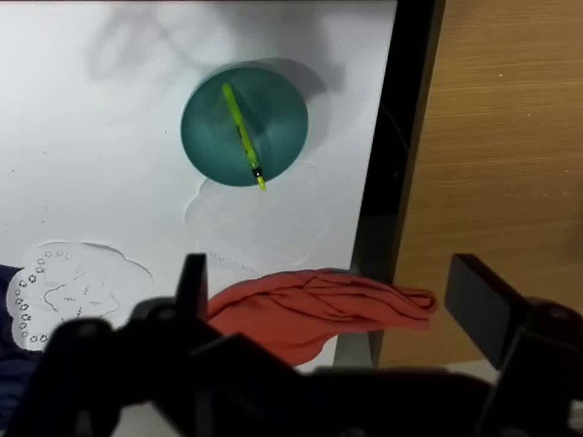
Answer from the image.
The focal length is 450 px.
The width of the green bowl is 175 millimeters.
